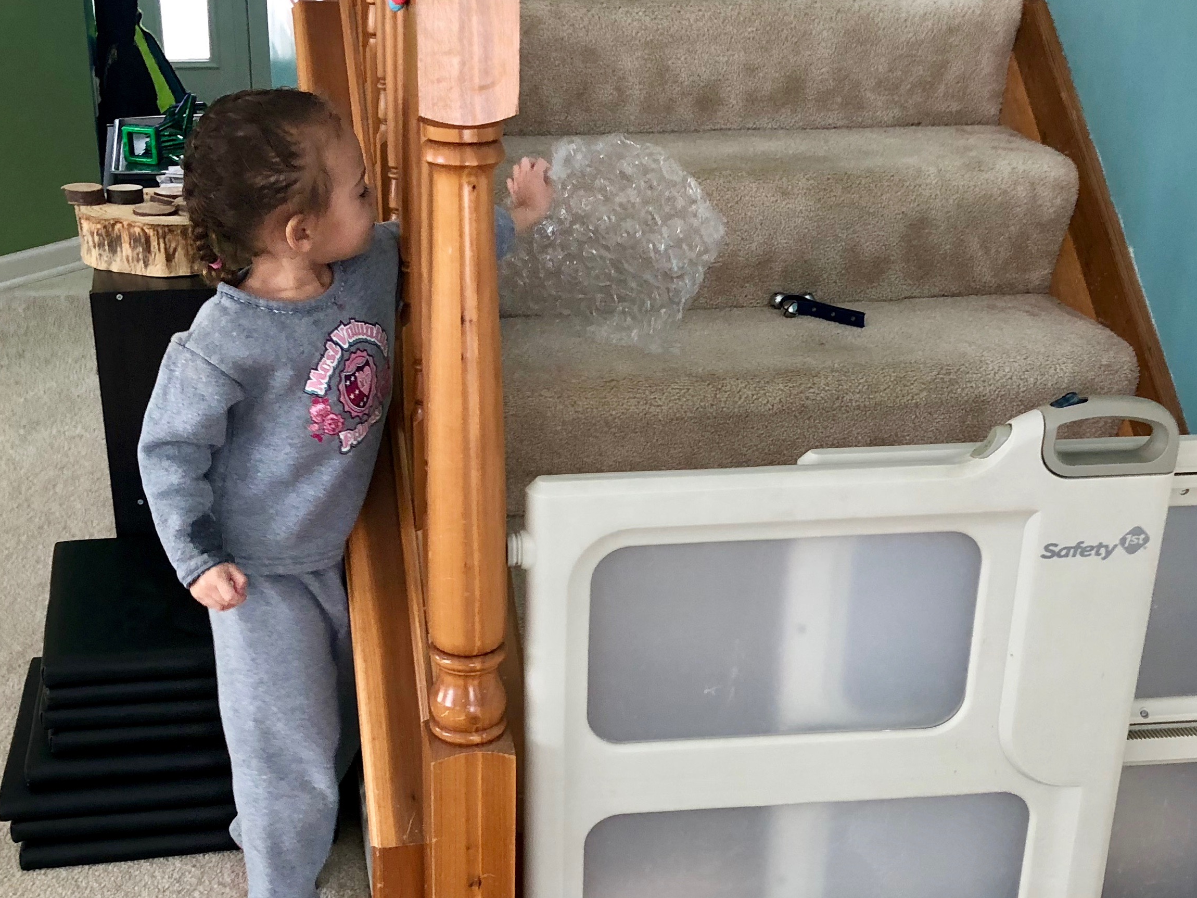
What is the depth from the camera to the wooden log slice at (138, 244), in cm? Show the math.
Edge pixels: (79, 233), (194, 247)
True span across the view ≈ 16.5 cm
Span in pixels = √((194 − 79)² + (247 − 233)²) = 116 px
Focal length ≈ 1540 px
Depth = focal length × true span ÷ span in pixels = 1540 × 16.5 ÷ 116 = 219.1 cm
